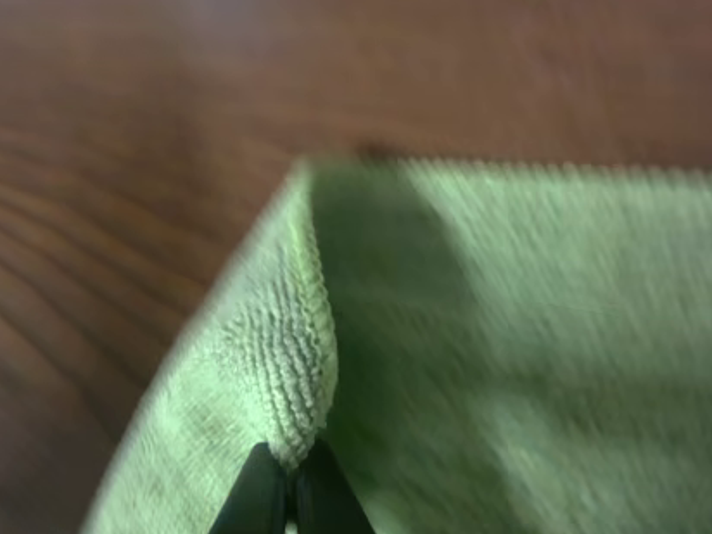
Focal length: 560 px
> I'd like the distance from the camera to point column 379, row 287. A rough figure will do. Answer in a sentence.
Relative to the camera, point column 379, row 287 sits at a depth of 5 inches.
> Would you say point column 365, row 519 or point column 208, row 197 is farther from the camera? Answer in a sentence.
When point column 365, row 519 and point column 208, row 197 are compared by camera distance, the farther is point column 208, row 197.
> Point column 313, row 246 is how far from the camera? A rough figure will do. Tell me briefly.
Point column 313, row 246 is at a depth of 5 inches.
> Determine the distance from point column 192, row 16 to point column 244, row 237. A rough figure will do. Answer in a sentence.
The straight-line distance between point column 192, row 16 and point column 244, row 237 is 3 inches.
> please estimate depth for point column 192, row 16
A rough figure will do. Answer in a sentence.
The camera's distance to point column 192, row 16 comes out to 7 inches.
> whats closer to the camera point column 588, row 173 or point column 244, row 237
Answer in a sentence.
Of point column 588, row 173 and point column 244, row 237, nearest the camera position is point column 588, row 173.
> Give the 3D distance separating point column 313, row 246 and point column 588, row 173. A rough figure will do. Answer in a sentence.
Going straight from point column 313, row 246 to point column 588, row 173 covers 2 inches.
